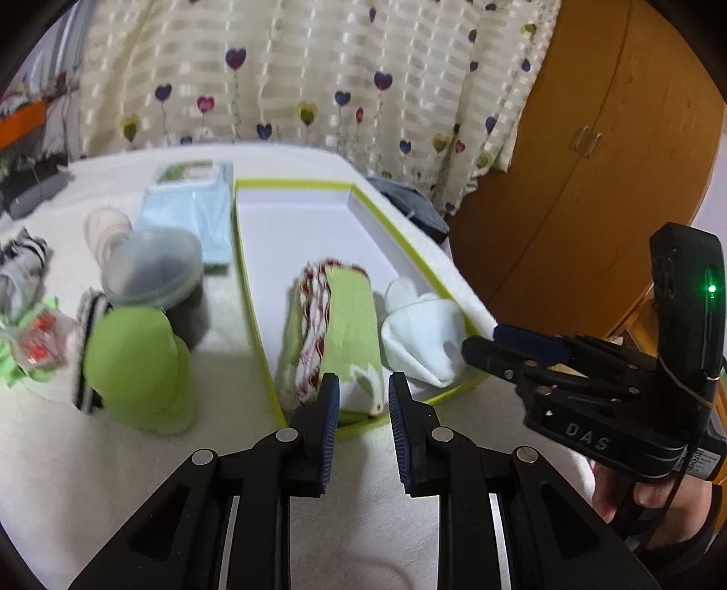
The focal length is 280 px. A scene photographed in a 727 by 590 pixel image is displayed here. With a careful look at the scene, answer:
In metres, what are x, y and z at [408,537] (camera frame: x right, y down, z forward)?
(0.026, 0.129, 0.117)

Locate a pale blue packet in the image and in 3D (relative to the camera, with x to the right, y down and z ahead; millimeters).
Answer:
(191,213), at (-129, -72, 173)

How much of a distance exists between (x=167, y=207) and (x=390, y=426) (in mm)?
222

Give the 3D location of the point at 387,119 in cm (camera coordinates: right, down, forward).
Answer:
(7.7, -59.4, 73.2)

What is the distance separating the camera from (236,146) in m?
0.437

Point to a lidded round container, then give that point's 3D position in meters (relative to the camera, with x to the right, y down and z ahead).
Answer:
(151, 268), at (-0.120, -0.023, 0.125)

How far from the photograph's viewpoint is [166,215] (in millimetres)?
161

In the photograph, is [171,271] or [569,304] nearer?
[171,271]

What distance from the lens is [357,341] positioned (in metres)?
0.163

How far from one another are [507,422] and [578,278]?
29.71 inches

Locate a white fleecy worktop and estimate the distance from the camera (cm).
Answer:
(150, 476), 9.8 cm

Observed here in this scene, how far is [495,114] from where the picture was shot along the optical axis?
0.687m

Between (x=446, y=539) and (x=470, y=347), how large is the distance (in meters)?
0.127

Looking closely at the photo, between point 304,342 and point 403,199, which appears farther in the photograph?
point 403,199

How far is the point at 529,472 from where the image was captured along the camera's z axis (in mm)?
56

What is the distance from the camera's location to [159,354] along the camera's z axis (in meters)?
0.096

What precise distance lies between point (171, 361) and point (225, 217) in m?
0.130

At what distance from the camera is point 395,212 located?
15.66 inches

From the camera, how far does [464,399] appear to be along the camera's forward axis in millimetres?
195

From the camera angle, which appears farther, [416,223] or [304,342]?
[416,223]
